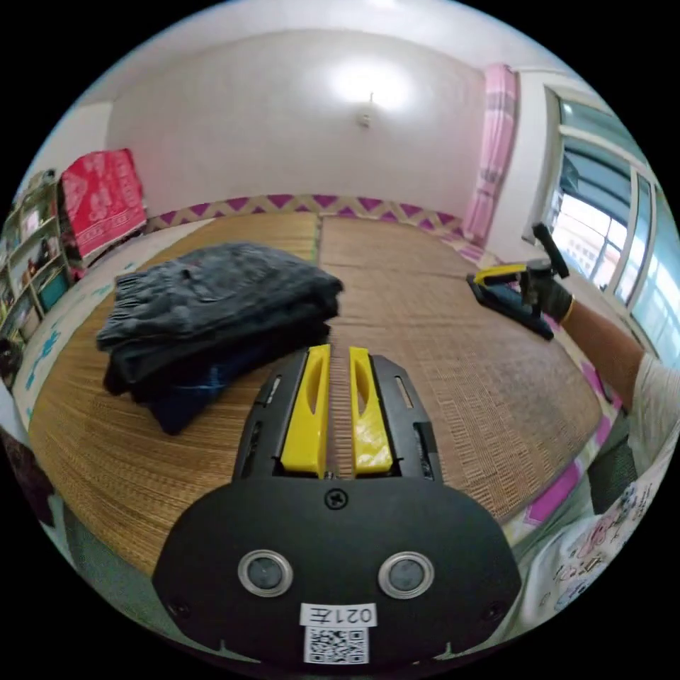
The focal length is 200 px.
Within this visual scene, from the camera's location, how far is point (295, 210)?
1.58m

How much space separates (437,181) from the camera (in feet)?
4.66

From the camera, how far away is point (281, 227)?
3.633 ft

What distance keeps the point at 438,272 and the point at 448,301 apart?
273 millimetres

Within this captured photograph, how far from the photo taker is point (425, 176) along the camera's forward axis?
55.10 inches

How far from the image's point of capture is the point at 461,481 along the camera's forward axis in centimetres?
23.0

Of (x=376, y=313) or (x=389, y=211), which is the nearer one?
(x=376, y=313)

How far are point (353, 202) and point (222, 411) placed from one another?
1.97 metres

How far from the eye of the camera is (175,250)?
844mm

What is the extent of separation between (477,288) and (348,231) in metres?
0.84

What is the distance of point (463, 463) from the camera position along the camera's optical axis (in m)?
0.25

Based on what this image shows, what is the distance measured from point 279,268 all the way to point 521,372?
64.2cm

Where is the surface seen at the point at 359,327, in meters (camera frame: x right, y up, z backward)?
(0.035, 0.040, -0.459)

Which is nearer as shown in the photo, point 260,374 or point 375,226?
point 260,374

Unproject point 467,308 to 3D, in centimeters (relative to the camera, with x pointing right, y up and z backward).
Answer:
(41.9, 12.4, -59.6)

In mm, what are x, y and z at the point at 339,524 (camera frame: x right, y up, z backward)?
(-1, -47, -40)

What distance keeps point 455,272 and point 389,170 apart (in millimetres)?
1350

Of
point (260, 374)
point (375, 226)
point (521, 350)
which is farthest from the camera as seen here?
point (375, 226)

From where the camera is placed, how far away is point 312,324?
364 millimetres

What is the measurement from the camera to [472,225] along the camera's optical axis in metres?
1.49

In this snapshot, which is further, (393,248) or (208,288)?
(393,248)

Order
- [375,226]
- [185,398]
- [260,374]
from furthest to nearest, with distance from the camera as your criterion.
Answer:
[375,226], [260,374], [185,398]

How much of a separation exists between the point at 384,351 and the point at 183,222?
93.39 inches
